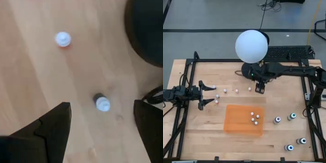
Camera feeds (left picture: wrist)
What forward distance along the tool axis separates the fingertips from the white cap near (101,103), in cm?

7

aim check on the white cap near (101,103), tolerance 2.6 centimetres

No.

